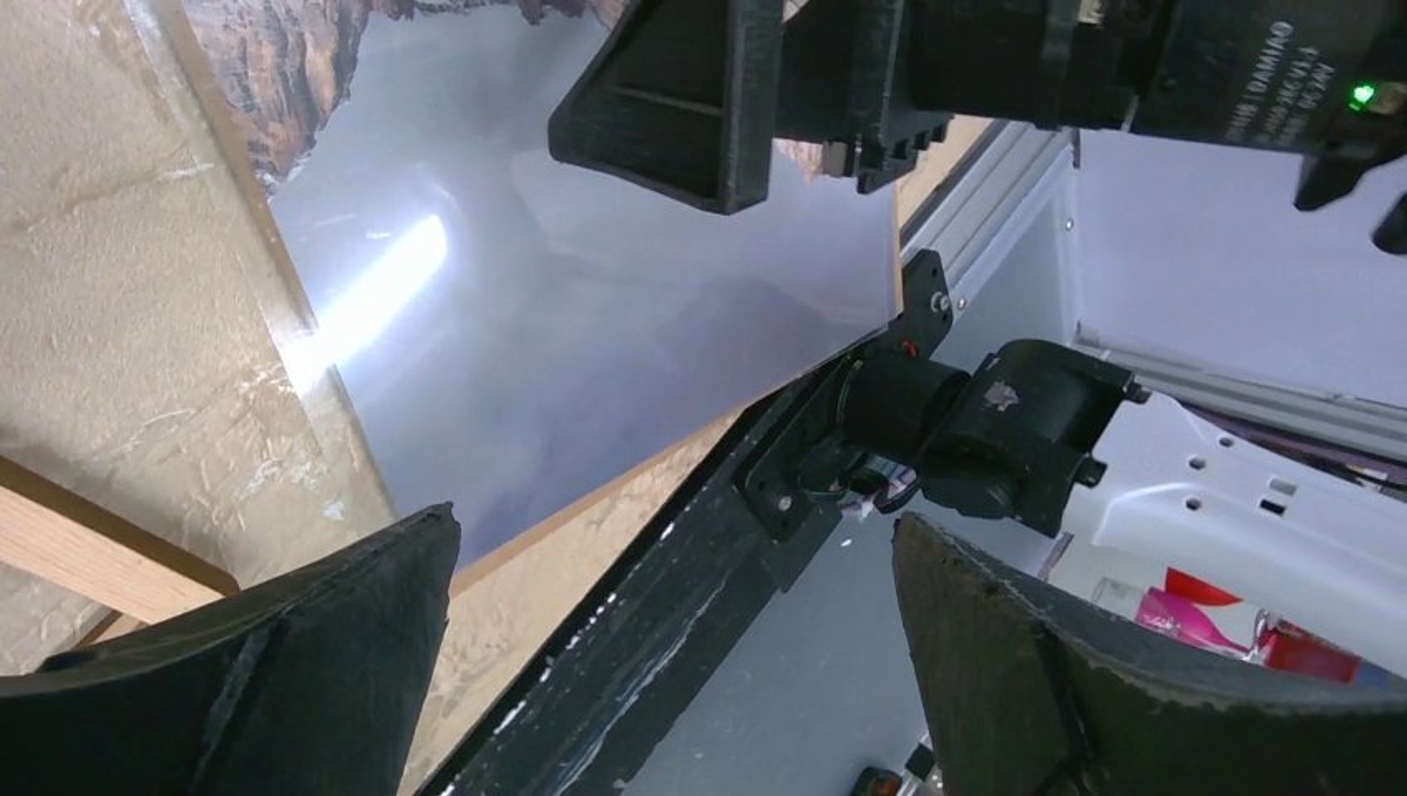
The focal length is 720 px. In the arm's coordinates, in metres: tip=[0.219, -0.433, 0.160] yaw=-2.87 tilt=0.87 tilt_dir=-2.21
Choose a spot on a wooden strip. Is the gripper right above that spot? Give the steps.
Wooden strip: at (70, 543)
Spot straight below the gripper: (414, 373)
Error right in the image ≈ -0.095 m
Error up in the image ≈ -0.021 m
Image right, in the arm's axes = (cos(yaw), sin(yaw)) = (cos(-2.87), sin(-2.87)) = (-0.963, -0.268)
Image up, in the arm's axes = (-sin(yaw), cos(yaw)) = (0.268, -0.963)
Move = error right × image right + error up × image up = -0.095 × (-0.963, -0.268) + (-0.021) × (0.268, -0.963) = (0.086, 0.046) m
New position = tip + move = (0.219, -0.433) + (0.086, 0.046) = (0.305, -0.387) m
Length of the move = √(0.086² + 0.046²) = 0.098 m
Lined up (within 0.02 m)? 0.098 ≥ 0.02, so no
